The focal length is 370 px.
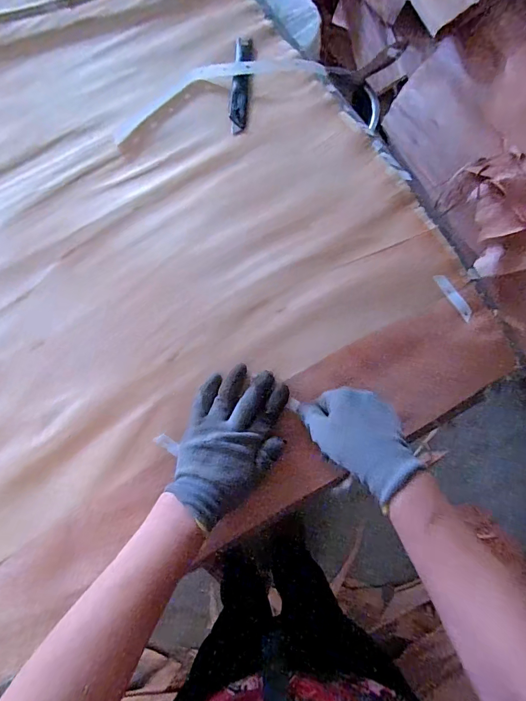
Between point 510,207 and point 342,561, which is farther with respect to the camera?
point 342,561

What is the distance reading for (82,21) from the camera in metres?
0.570

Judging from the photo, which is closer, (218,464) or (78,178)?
(218,464)

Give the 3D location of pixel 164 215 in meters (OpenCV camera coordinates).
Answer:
(-0.124, -0.171, 0.464)

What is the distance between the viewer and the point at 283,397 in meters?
0.414

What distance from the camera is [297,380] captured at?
42.4cm

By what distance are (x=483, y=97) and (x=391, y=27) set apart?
0.346m

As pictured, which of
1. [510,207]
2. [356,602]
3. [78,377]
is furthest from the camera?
[356,602]

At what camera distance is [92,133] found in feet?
1.653

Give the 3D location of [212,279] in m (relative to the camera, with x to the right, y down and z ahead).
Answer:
(-0.061, -0.086, 0.443)

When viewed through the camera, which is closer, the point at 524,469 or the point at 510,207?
the point at 510,207

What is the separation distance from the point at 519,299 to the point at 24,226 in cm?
115.0

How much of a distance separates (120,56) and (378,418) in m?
0.630

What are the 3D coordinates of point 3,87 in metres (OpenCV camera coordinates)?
(-0.382, -0.388, 0.542)

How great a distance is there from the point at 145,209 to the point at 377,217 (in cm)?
28.9

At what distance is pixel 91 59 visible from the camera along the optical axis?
1.809ft

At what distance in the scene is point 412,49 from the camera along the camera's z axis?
106.7 cm

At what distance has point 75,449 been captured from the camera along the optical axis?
410 millimetres

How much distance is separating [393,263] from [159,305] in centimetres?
28.1

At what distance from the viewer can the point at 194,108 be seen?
50.4 cm

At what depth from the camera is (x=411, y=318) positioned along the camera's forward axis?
1.427ft

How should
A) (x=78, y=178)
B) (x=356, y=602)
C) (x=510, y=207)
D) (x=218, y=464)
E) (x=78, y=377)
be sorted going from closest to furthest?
(x=218, y=464) < (x=78, y=377) < (x=78, y=178) < (x=510, y=207) < (x=356, y=602)

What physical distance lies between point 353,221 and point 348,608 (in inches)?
43.61
